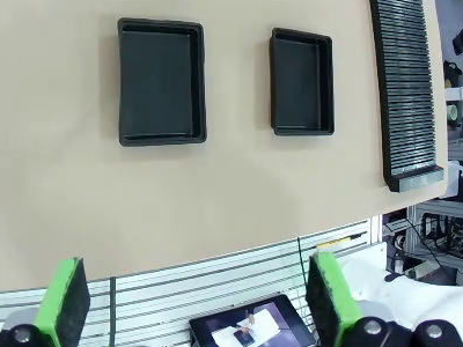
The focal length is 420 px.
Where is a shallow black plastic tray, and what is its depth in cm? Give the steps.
Pixel: (162, 52)
Edges: (121, 82), (203, 81)
Span in the image = √((203 - 121)² + (82 - 81)²) = 82 px
True span ≈ 12.9 cm
Distance from the camera = focal length × true span / span in the image = 420 × 12.9 / 82 = 66.1 cm
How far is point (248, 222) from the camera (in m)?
0.723
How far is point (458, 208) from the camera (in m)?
1.702
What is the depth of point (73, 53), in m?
0.597
